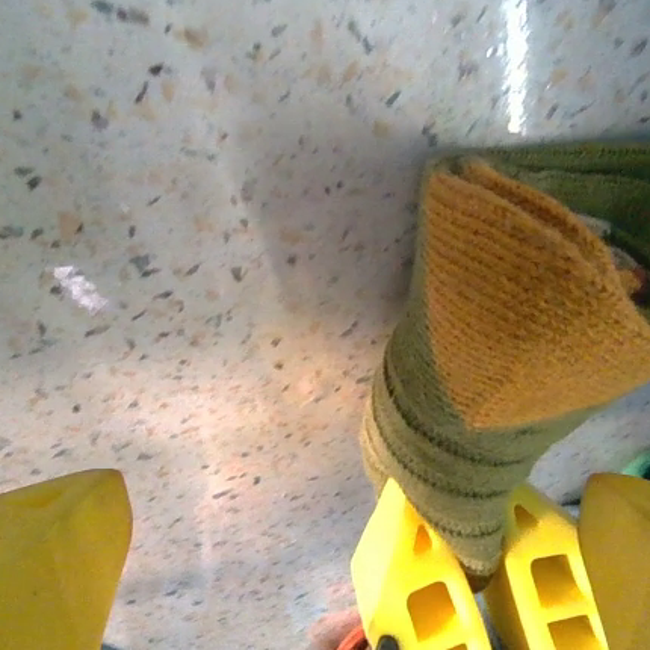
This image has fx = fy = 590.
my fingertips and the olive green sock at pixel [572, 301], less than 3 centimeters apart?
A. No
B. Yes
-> A
